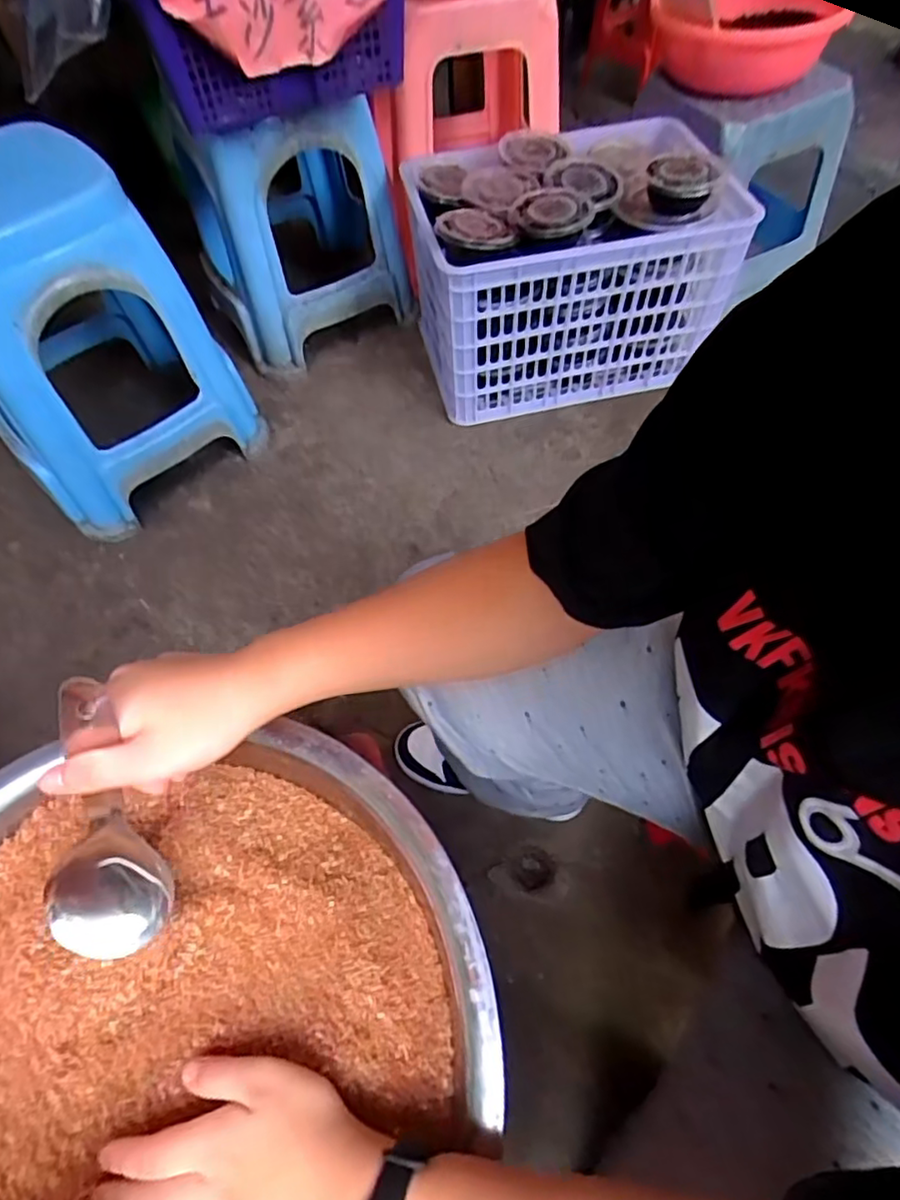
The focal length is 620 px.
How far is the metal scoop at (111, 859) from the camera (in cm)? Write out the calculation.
Edges: (97, 681), (97, 961)
True span ≈ 15.8 cm
Span in pixels = 961 - 681 = 280 px
Depth = focal length × true span / span in pixels = 620 × 15.8 / 280 = 35.0 cm
